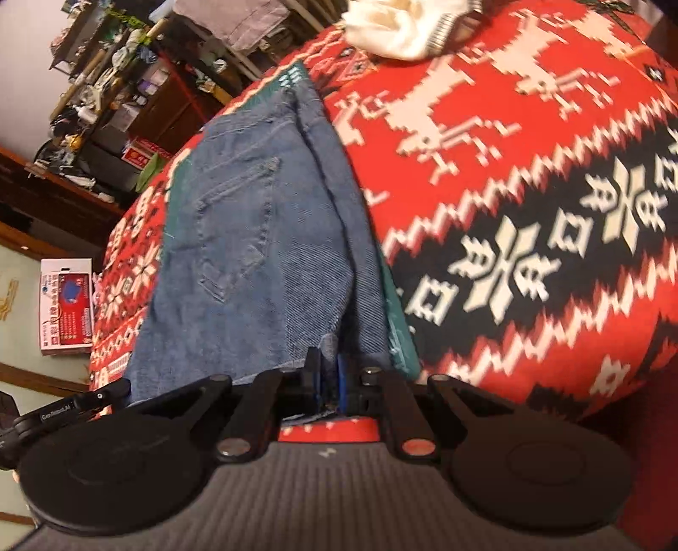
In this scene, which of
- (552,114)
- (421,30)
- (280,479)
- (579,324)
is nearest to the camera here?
(280,479)

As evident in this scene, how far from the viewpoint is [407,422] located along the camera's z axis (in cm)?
6.6

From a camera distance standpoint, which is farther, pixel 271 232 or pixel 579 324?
pixel 271 232

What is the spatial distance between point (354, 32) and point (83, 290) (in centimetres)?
181.5

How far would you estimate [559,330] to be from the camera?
13.2cm

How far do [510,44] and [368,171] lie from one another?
0.198 m

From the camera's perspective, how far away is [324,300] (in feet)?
0.639

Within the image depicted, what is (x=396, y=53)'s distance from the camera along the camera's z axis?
248 millimetres

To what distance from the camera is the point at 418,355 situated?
0.176 m

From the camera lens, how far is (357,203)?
0.746ft

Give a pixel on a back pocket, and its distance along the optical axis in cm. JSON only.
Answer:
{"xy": [237, 237], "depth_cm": 26.7}

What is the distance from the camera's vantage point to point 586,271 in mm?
130

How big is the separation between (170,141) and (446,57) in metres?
1.943

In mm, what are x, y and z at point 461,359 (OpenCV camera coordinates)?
(75, 45, 160)

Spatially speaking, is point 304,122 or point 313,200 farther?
point 304,122

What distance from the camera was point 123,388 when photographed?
0.276 meters

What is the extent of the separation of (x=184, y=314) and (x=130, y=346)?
0.215 meters

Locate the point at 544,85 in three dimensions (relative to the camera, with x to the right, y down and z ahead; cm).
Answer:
(17.1, -15.2, 16.7)
